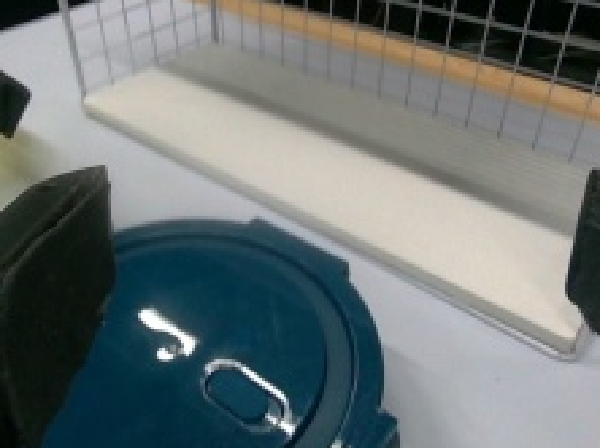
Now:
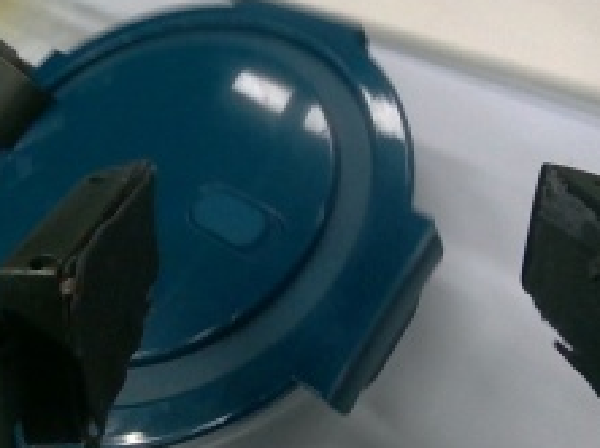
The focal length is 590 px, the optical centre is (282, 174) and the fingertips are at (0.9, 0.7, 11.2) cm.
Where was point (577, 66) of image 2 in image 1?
[507, 293]
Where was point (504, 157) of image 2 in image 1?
[449, 364]
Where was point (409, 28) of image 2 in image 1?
[373, 240]
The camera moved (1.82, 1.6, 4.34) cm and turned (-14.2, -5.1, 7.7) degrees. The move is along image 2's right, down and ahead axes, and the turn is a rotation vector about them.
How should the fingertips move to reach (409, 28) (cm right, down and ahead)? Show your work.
In image 1: (373, 240)
Lens distortion: small
With the camera's turn undone = (373, 240) rotated by (14.2, 5.1, -7.7) degrees = (427, 76)
Shift in y = 76 − 28 = 48 px
Pixels from centre = 76 − 174 = -98 px
Depth = (focal length × move down − pixels from centre × move ahead) / shift = (590 × 1.6 − (-98) × 4.34) / 48 = (944 − (-425.32)) / 48 = 1369.32 / 48 = 28.5 cm
Right of the camera = (x − centre x) × depth / focal length = (409 − 282) × 28.5 / 590 = 6.1 cm
Down from the camera = (y − centre y) × depth / focal length = (28 − 174) × 28.5 / 590 = -7.1 cm
Offset = (right, down, depth) − fingertips = (6.1, -7.1, 28.5) − (0.9, 0.7, 11.2) = (5.2, -7.8, 17.3) cm
Between the fingers? no
